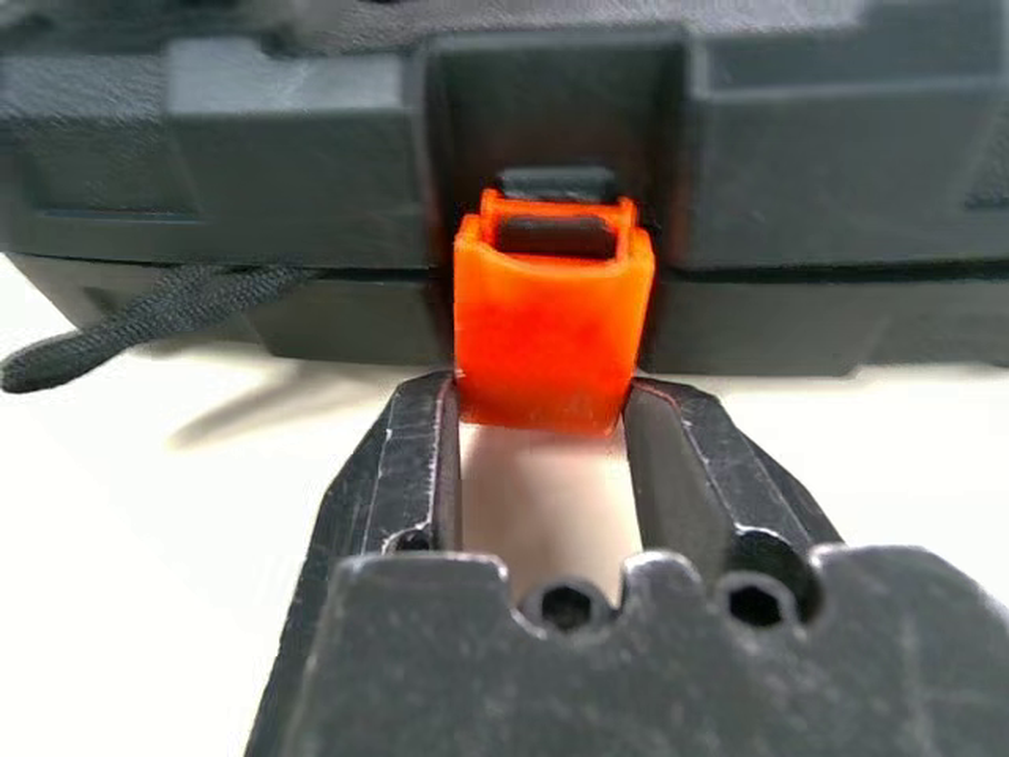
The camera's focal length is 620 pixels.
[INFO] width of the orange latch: 2.7 centimeters
